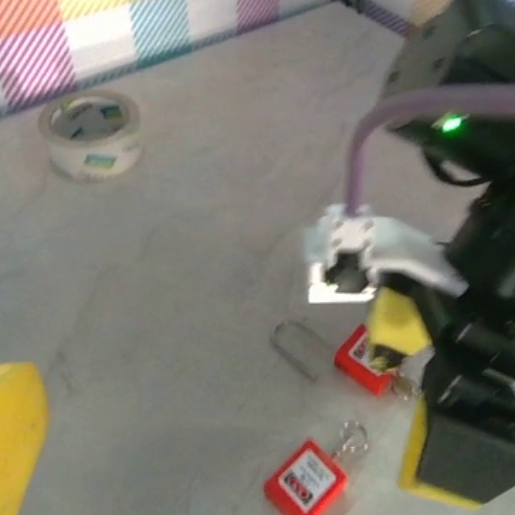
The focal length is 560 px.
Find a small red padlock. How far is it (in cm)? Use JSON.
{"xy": [309, 480], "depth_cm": 37.6}
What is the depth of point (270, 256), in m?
0.540
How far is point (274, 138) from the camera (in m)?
0.672
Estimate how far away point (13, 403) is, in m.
0.085
